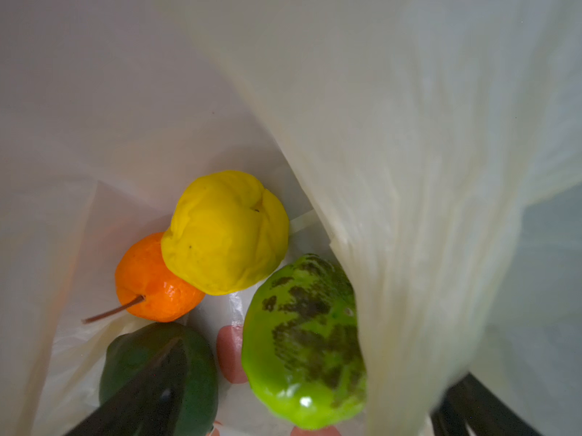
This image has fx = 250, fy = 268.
Is it more than 2.2 inches in a straight line from the gripper's fingertips to the orange located at column 148, row 278? Return JSON.

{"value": true}

right or left: where does the dark green fruit located at column 130, row 358 have to go to get to the yellow fruit located at column 225, row 229? Return JSON.

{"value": "right"}

Would a 3 inches forward shift leave the gripper's fingertips short of the dark green fruit located at column 130, row 358? Return JSON.

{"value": false}

Along the camera's axes, how far is it from the dark green fruit located at column 130, row 358 to the light green fruit located at column 301, row 340 in each of left/right, up/down and forward/back? (in inches) Round it. Positive means right and up and forward. Return JSON.

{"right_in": 5, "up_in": 2, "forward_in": -3}

